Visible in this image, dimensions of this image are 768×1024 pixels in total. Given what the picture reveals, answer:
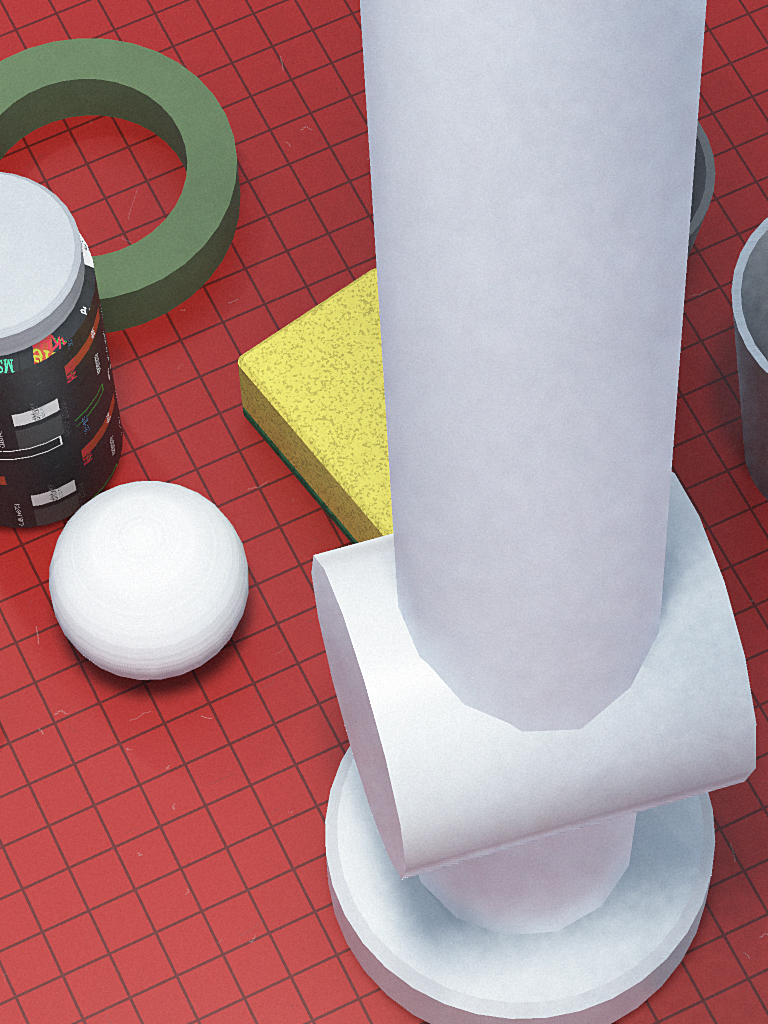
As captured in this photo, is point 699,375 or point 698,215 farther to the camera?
point 699,375

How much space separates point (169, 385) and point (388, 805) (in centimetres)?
29.2

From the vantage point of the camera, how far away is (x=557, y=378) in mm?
772

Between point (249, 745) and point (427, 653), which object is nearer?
point (427, 653)

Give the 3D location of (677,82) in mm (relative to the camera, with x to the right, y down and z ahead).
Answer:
(61, -90, 702)

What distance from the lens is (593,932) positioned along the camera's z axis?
1.065 m

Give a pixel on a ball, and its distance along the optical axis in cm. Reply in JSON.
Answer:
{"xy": [149, 580], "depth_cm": 109.1}

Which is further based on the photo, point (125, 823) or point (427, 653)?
point (125, 823)

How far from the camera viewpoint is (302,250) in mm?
1220

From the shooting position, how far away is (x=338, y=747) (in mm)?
1132

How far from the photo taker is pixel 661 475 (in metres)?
0.846

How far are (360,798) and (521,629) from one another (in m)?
0.226

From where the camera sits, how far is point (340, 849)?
1078 mm

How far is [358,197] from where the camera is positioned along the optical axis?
123.0 centimetres

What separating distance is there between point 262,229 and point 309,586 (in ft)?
0.477

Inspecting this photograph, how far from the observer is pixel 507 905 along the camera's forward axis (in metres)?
1.040

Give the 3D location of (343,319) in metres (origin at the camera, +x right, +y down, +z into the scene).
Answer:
(-0.014, -0.067, 1.161)

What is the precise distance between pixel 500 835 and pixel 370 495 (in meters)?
0.214
